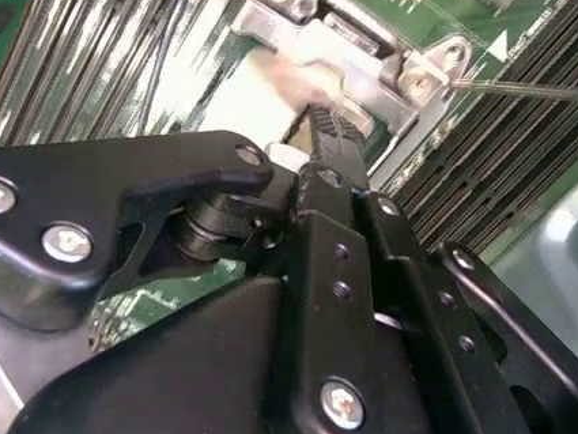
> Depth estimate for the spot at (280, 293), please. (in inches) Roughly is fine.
Approximately 3 inches.
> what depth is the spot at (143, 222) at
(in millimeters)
Approximately 92 millimeters.
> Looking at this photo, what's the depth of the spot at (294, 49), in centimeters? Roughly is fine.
It's 14 centimeters away.
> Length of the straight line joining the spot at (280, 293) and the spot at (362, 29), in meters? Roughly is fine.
Close to 0.09 meters.
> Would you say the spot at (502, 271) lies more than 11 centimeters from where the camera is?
yes
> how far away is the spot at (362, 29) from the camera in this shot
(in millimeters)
Depth: 144 millimeters.
